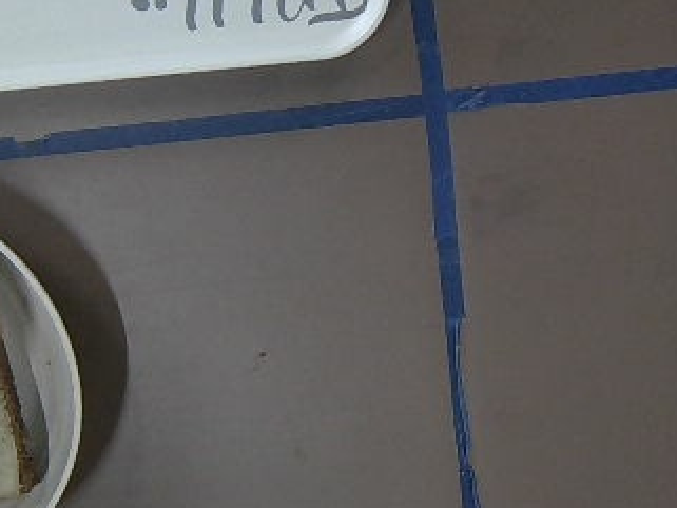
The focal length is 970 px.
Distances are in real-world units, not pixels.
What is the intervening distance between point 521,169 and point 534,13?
7.0 centimetres

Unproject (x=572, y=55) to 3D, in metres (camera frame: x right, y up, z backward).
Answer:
(0.104, 0.088, -0.424)

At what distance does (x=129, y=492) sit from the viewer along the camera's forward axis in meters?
0.493

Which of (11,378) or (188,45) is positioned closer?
(188,45)

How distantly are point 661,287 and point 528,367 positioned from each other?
2.88 inches

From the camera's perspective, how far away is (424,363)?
46.2 cm

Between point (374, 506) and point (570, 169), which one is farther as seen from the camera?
point (374, 506)

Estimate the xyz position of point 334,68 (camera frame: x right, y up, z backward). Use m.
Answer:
(-0.002, 0.083, -0.437)

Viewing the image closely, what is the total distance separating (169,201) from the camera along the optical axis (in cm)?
45.8

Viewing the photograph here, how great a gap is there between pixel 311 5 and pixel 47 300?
17.4cm

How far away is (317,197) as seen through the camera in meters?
0.450

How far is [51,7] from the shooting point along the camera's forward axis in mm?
443

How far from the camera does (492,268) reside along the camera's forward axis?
44.9 centimetres

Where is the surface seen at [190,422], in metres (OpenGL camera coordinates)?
(-0.070, -0.081, -0.481)

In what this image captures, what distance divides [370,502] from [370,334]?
86mm

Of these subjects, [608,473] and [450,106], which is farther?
[608,473]

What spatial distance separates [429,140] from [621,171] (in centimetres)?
8.9

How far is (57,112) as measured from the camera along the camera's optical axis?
1.494ft

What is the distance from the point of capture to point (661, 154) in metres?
0.429

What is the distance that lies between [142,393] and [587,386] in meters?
0.212

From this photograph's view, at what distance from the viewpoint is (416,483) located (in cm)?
47.5
